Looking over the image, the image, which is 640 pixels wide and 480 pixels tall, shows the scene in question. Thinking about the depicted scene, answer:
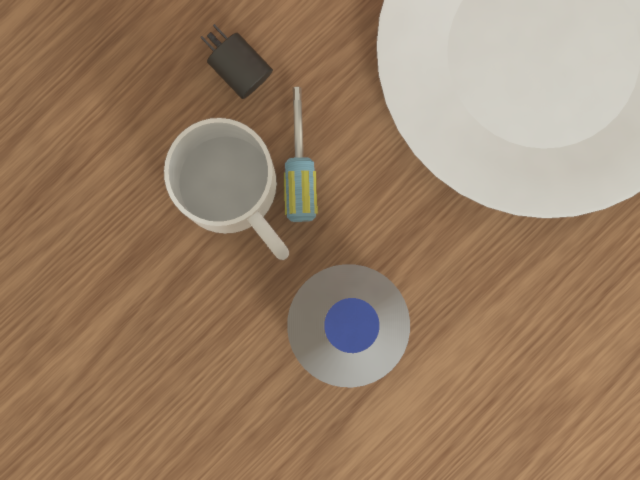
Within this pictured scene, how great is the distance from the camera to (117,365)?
1.120 m

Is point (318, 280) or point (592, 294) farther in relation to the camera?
point (592, 294)

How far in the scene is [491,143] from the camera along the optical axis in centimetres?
112.2

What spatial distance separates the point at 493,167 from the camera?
111.6 cm

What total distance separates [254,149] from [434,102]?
0.138m

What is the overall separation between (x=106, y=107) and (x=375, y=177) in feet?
0.680

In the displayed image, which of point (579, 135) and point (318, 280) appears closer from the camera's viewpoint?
point (318, 280)

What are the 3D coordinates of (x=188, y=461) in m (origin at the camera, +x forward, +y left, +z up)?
(1.116, 0.097, -0.163)

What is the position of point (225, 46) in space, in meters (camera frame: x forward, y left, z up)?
(1.107, 0.069, 0.141)

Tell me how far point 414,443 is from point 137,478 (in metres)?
0.206

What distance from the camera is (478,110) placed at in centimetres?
112.6

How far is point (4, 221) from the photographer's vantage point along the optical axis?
3.696 feet

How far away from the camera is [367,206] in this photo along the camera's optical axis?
112.6cm

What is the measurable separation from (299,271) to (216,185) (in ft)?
0.291

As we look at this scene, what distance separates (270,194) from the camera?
1.073 metres

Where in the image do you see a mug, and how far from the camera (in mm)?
[223, 179], 1124 mm

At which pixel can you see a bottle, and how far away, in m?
(348, 325), 0.821 m

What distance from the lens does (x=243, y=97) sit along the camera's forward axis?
111.6 centimetres
